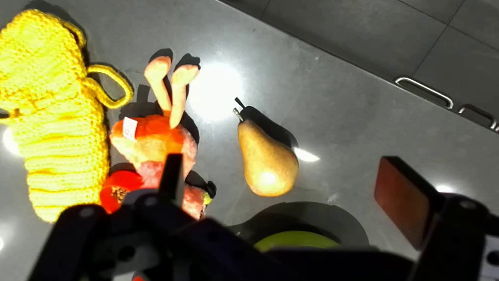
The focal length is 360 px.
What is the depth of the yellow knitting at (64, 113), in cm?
43.9
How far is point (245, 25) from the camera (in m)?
0.424
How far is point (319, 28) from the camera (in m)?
1.323
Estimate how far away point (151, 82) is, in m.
0.432
